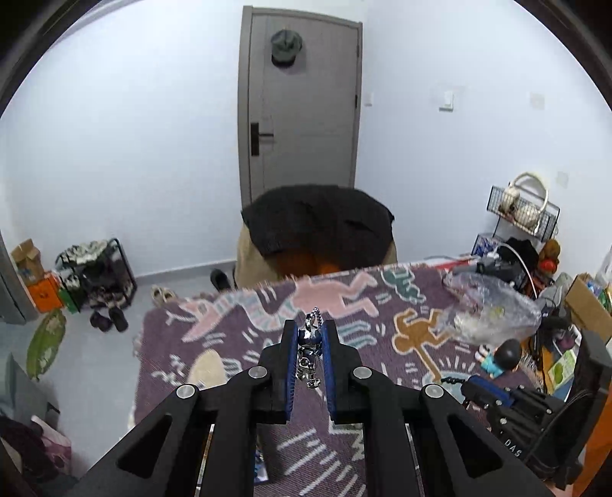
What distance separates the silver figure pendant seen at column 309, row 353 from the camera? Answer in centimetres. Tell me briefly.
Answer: Somewhere near 11.8 cm.
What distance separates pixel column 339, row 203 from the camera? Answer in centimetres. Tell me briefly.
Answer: Somewhere near 73.0 cm.
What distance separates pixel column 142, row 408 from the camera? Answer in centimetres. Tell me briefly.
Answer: Somewhere near 26.6 cm.
